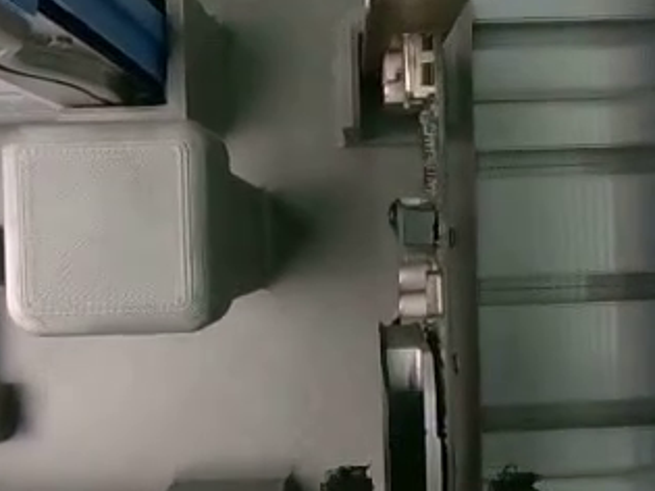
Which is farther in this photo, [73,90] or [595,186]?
[595,186]

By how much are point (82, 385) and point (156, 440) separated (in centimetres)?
2.8

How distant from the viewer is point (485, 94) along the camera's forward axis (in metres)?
0.252

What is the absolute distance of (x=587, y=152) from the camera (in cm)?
24.9

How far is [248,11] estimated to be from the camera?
0.251m

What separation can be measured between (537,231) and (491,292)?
0.077 feet

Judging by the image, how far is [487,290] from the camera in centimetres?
25.2

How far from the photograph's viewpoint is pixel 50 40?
0.157m

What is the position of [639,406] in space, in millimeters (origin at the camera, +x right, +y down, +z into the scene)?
(97, 50, 248)

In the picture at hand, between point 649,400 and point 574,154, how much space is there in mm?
80

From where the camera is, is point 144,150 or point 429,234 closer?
point 144,150

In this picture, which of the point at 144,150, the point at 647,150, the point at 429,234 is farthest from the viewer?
the point at 647,150

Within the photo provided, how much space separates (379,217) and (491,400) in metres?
0.067

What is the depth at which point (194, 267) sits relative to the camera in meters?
0.110

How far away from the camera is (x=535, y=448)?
0.251 m

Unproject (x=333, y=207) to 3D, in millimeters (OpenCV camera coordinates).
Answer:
(2, -12, 249)

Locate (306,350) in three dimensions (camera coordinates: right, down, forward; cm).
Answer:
(-0.6, 3.2, 25.0)

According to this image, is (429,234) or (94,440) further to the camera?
(94,440)

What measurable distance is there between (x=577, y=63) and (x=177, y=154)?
175 mm

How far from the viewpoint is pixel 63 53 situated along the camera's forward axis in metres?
0.166

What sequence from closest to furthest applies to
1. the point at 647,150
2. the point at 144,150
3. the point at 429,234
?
1. the point at 144,150
2. the point at 429,234
3. the point at 647,150

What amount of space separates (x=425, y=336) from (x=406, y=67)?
0.189 ft

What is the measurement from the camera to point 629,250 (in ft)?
0.813
